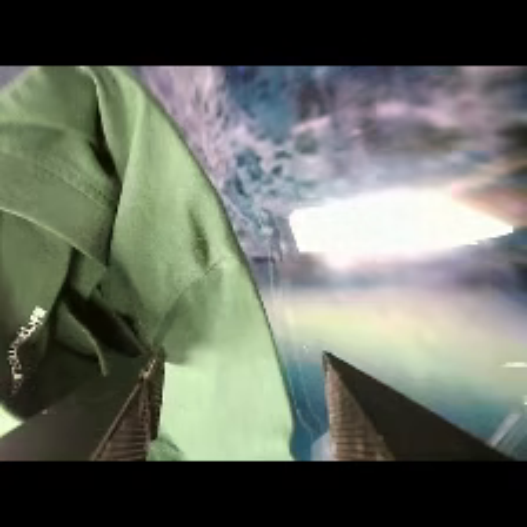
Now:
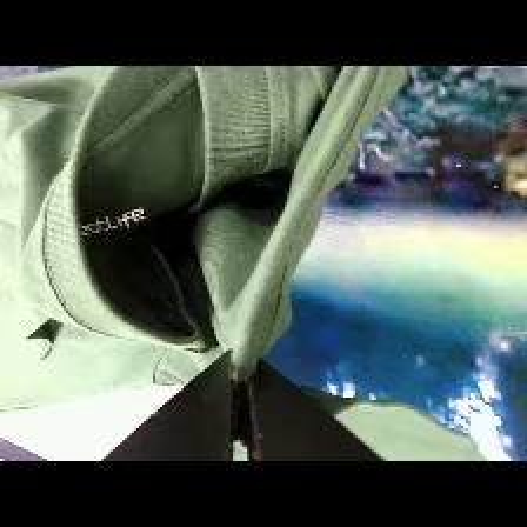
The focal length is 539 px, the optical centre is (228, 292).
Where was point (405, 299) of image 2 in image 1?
hidden
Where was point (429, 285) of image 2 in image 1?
hidden
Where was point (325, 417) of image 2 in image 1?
on the gripper
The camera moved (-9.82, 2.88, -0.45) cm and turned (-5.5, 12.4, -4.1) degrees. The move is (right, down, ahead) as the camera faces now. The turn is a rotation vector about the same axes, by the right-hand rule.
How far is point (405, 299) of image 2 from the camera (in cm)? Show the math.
Match in image 1: hidden, so can't triangulate
Estimated depth ≈ 27.9 cm
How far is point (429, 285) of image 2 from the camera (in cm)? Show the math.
Match in image 1: hidden, so can't triangulate
Estimated depth ≈ 26.9 cm
